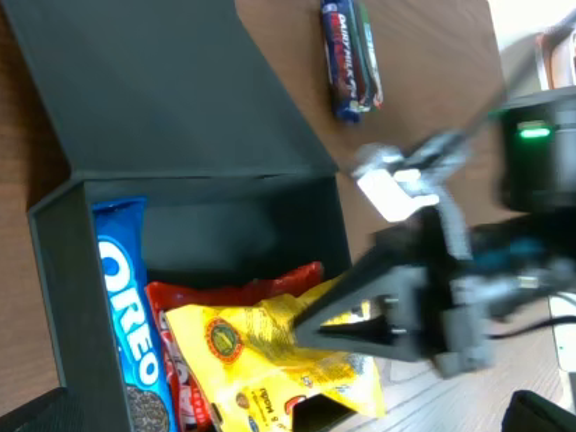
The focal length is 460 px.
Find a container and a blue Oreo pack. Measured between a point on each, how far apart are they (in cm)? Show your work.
Container: at (182, 127), depth ≈ 27.5 cm
Blue Oreo pack: at (116, 216), depth ≈ 27.1 cm
Offset across the image ≈ 6.6 cm
Depth offset = 27.5 - 27.1 = 0.4 cm
Total distance = sqrt(offset across the image^2 + depth offset^2) = sqrt(6.6^2 + 0.4^2) = 6.6 cm
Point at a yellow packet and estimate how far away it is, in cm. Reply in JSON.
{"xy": [260, 375], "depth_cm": 28.4}
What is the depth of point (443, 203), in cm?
25.0
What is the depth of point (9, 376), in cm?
25.3
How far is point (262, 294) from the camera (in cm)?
33.5
